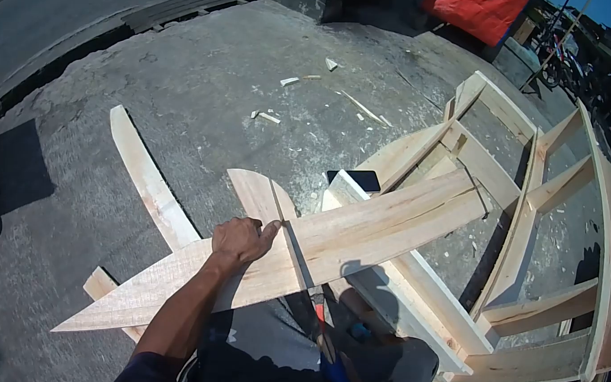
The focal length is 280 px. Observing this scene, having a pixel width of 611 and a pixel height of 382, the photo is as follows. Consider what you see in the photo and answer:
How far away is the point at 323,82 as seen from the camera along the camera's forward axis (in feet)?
4.252

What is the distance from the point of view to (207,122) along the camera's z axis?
1.026 m

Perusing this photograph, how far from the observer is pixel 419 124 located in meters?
1.280

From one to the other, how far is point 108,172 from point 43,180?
0.349 metres

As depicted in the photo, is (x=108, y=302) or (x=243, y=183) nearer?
(x=108, y=302)

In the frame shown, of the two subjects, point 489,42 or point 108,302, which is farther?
point 489,42

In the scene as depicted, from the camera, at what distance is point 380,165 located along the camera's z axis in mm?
865

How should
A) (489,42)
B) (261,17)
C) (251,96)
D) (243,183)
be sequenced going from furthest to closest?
(489,42), (261,17), (251,96), (243,183)

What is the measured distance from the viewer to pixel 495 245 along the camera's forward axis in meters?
1.020

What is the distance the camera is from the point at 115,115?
90.0cm

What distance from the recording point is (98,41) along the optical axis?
126.9 centimetres

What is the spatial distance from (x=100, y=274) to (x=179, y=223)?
319 millimetres

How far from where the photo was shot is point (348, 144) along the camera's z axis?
110.5cm

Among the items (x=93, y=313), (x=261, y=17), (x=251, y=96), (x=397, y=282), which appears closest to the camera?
(x=93, y=313)

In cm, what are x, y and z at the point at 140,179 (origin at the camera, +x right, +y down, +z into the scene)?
(-56.0, -3.6, 81.3)

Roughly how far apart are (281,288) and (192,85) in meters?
1.010

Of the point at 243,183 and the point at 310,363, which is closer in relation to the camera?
the point at 310,363

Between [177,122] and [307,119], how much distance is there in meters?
0.541

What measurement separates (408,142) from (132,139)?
105.0cm

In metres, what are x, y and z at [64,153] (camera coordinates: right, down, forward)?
(-0.991, -0.146, 0.798)

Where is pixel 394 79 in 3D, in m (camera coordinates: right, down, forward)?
(0.532, -0.645, 1.448)

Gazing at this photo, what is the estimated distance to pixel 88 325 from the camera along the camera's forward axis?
36.8 centimetres

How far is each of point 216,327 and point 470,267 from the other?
3.199 ft
